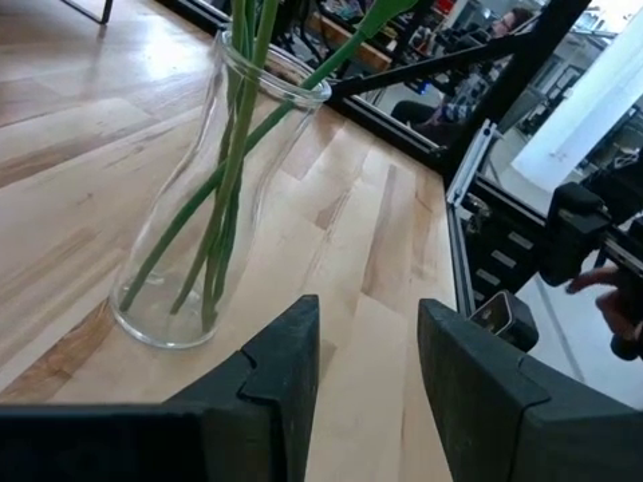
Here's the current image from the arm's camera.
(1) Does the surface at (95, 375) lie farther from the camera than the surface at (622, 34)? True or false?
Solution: False.
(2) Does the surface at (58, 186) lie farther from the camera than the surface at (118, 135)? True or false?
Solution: False.
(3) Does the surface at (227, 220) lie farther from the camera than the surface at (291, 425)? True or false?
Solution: True.
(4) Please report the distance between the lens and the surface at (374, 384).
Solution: 26.5 cm.
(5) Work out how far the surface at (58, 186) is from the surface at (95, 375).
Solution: 13.6 cm.
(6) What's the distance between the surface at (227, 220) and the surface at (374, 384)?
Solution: 14.2 cm.
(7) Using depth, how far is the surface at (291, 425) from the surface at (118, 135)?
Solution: 33.5 cm.
